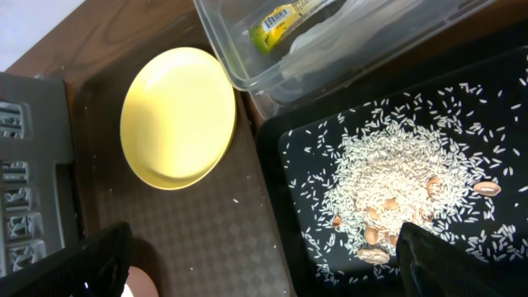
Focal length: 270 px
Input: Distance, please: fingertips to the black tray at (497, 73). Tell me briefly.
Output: The distance from the fingertips to the black tray at (497, 73) is 26.3 centimeters.
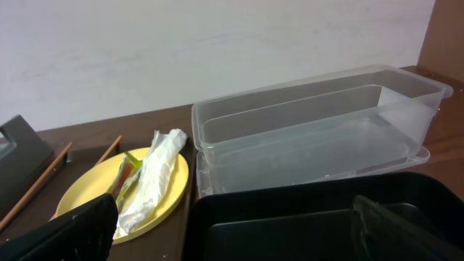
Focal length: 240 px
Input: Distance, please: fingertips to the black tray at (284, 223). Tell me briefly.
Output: The distance from the fingertips to the black tray at (284, 223) is 19.6 centimeters.
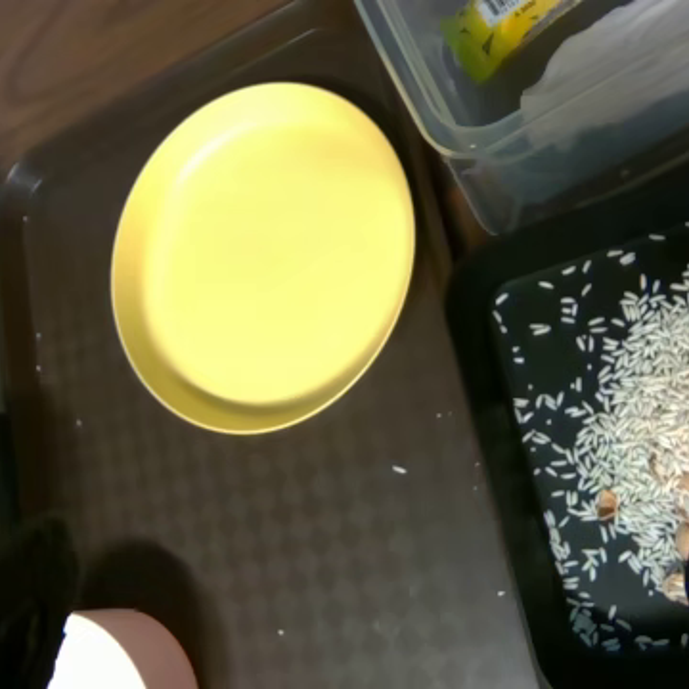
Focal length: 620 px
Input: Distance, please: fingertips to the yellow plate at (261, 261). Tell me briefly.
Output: The distance from the fingertips to the yellow plate at (261, 261) is 26.1 centimeters.
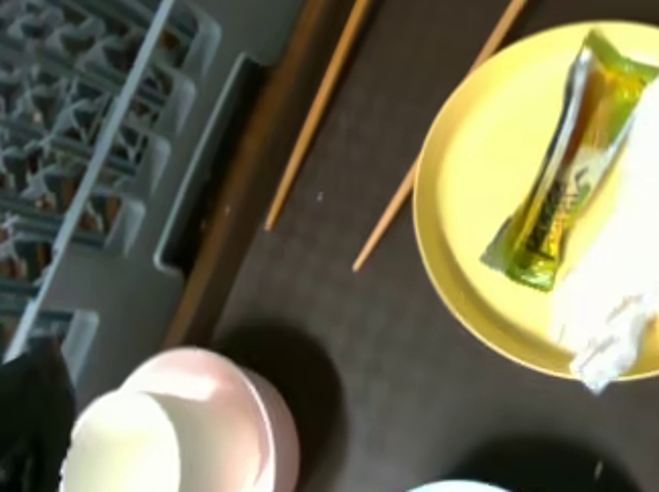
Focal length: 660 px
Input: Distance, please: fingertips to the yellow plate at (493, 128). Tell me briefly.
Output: The distance from the fingertips to the yellow plate at (493, 128) is 28.8 centimeters.
